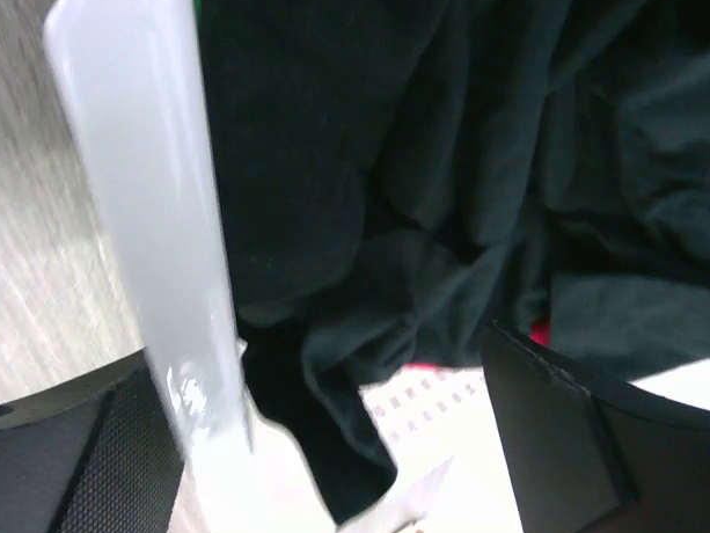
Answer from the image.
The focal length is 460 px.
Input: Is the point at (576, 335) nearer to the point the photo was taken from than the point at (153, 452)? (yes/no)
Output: no
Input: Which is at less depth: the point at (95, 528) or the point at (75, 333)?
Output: the point at (95, 528)
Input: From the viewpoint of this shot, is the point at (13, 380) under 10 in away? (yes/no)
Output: yes
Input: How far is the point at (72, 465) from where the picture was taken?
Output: approximately 2.9 in
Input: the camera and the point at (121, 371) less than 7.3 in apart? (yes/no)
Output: yes
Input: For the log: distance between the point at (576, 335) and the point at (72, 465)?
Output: approximately 8.7 in
